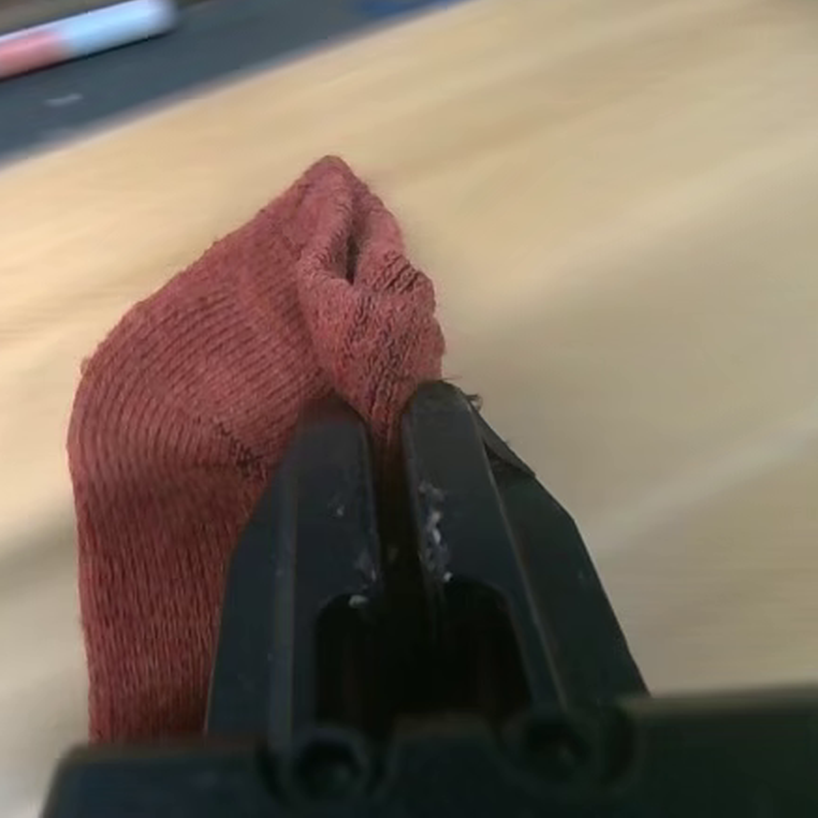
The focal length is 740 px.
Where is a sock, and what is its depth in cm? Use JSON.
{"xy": [304, 307], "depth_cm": 10.7}
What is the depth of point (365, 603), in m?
0.063
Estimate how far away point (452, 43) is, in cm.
18.0
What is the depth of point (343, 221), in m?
0.115
